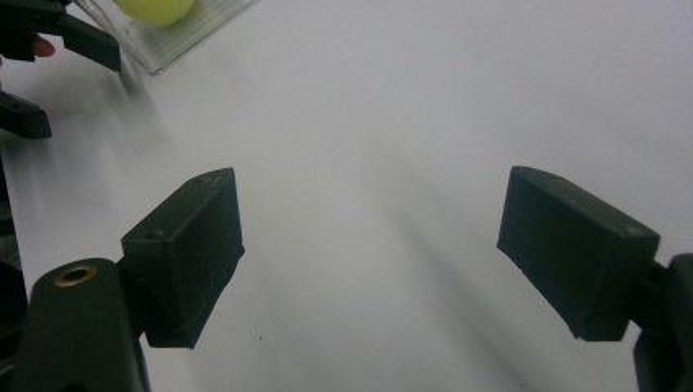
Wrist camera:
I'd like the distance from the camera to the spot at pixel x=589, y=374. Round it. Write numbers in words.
Thirteen centimetres
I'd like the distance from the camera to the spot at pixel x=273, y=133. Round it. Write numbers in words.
Twenty-two centimetres
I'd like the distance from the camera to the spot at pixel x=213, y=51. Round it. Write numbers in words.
Twenty-eight centimetres
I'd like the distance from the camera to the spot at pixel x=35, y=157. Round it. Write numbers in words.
Twenty-nine centimetres
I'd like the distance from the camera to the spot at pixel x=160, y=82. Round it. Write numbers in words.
Twenty-eight centimetres
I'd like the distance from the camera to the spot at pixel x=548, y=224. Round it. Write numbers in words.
Eight centimetres
